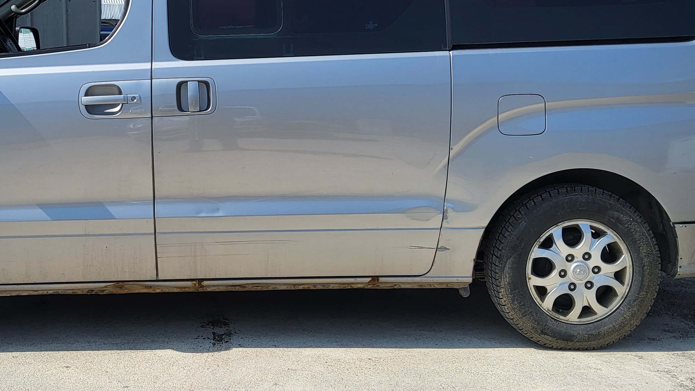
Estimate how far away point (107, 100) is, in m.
3.738
